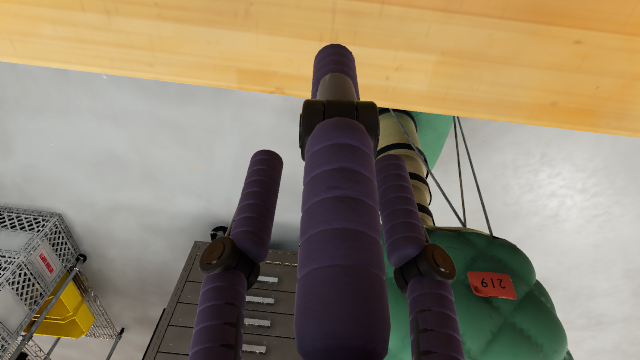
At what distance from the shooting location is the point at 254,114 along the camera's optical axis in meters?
1.43

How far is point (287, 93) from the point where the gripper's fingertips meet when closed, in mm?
224

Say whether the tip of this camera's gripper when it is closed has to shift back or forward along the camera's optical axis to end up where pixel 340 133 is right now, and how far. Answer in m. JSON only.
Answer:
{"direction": "back", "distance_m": 0.065}

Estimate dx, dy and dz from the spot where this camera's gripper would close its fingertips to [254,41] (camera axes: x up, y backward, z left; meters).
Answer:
(0.112, -0.177, 0.061)

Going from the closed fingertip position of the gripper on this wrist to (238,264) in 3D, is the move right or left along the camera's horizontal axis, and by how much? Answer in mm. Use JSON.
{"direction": "left", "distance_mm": 29}

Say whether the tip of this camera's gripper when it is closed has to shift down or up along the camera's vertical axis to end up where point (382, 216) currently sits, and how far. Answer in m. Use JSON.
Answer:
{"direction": "down", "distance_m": 0.024}

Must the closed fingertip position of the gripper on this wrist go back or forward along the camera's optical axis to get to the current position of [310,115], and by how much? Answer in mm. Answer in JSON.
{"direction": "back", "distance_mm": 60}

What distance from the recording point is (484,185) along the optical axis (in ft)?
5.25

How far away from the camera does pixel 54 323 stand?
2.30 meters

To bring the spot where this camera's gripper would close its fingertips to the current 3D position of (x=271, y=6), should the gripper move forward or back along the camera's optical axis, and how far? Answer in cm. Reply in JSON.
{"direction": "forward", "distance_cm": 15.8}

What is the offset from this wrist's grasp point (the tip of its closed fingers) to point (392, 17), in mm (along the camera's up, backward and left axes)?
(124, -158, -56)

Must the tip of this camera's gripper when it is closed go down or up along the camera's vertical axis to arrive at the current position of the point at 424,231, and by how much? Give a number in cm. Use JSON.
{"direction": "down", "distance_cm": 2.8}

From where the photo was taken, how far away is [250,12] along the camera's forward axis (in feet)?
0.96

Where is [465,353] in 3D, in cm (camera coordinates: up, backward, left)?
(-23.4, -47.1, -19.6)

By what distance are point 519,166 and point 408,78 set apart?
143.4cm

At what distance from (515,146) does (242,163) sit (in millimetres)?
1180

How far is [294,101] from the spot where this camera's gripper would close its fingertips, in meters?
1.29

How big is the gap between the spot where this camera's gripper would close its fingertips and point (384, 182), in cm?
2.4

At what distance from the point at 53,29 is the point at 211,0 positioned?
0.15m

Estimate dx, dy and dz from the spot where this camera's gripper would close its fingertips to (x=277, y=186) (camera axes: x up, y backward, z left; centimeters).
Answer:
(-1.3, -0.5, 2.0)
